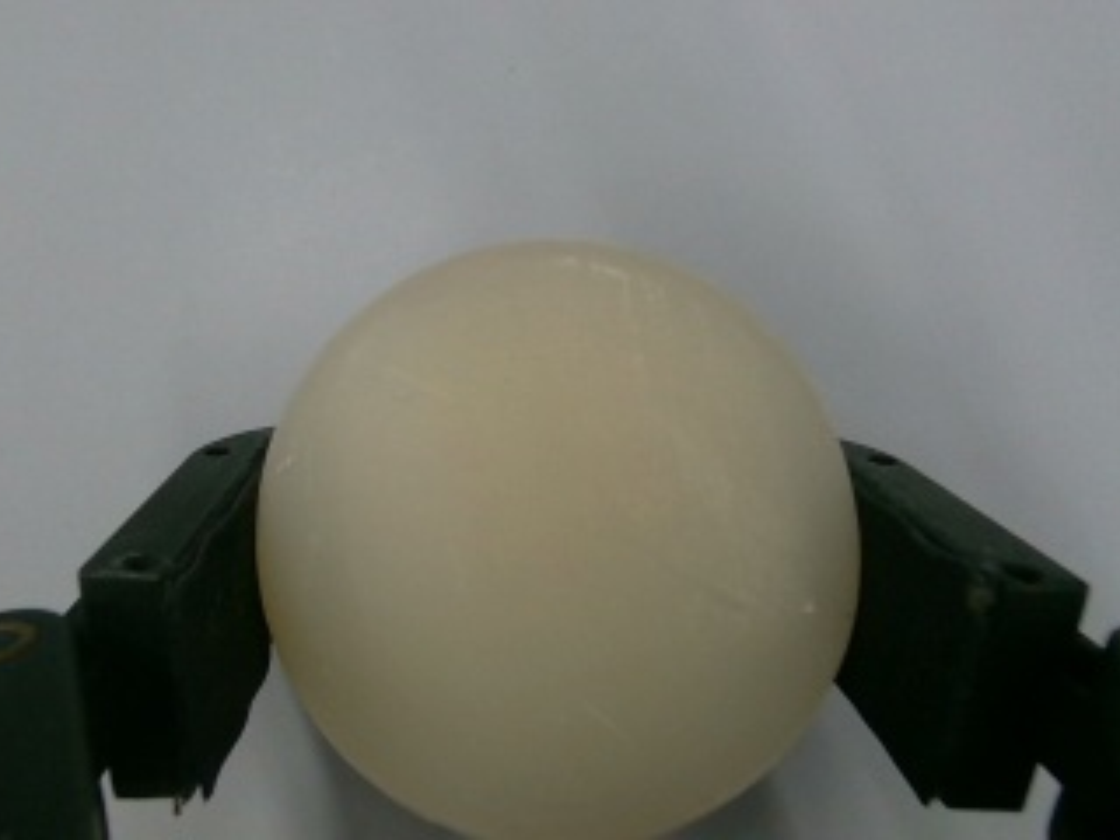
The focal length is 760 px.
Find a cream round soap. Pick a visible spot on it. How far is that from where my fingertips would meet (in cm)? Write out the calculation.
Where the fingertips would meet: at (521, 463), depth ≈ 11.2 cm
Cream round soap: at (558, 551), depth ≈ 6.9 cm
Forward = object depth - fingertip depth = 6.9 - 11.2 = -4.3 cm
Right of the fingertips ≈ 0.0 cm
Down from the fingertips ≈ 0.5 cm
Distance = sqrt(forward^2 + right^2 + down^2) = sqrt((-4.3)^2 + 0.0^2 + 0.5^2) = 4.3 cm
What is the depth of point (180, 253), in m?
0.121
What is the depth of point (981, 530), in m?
0.071
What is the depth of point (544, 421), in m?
0.071
